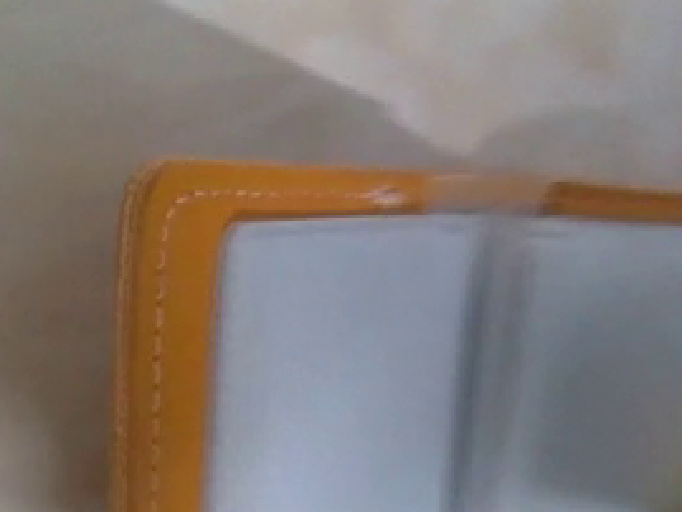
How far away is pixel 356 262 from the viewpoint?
131mm

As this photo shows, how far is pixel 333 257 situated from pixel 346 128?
2.9cm

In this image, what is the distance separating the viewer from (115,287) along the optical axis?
0.426ft

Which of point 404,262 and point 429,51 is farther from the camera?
point 429,51

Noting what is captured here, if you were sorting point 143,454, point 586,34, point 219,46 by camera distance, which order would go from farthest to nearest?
point 586,34 → point 219,46 → point 143,454

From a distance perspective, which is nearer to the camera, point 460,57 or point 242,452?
point 242,452

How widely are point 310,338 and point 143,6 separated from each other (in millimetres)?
45

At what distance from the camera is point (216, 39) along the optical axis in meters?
0.134

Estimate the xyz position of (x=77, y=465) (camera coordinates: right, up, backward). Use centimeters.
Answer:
(-3.5, -2.7, -12.9)

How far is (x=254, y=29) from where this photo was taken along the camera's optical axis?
5.42 inches

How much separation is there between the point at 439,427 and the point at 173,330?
0.178 ft

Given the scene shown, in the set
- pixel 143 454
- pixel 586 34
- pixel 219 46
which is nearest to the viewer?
pixel 143 454

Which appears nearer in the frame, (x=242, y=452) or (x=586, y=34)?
(x=242, y=452)

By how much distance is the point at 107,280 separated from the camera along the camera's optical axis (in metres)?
0.129

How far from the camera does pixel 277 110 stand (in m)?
0.142

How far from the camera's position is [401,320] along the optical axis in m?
0.140

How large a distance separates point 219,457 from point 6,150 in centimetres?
4.3

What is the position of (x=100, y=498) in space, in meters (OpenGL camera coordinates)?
(-0.032, -0.033, -0.132)

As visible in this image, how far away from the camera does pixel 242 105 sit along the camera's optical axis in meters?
0.138

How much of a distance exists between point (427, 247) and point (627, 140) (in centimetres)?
7.2

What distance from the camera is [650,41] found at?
0.637 feet

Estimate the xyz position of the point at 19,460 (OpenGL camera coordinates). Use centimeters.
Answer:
(-4.0, -2.6, -12.4)
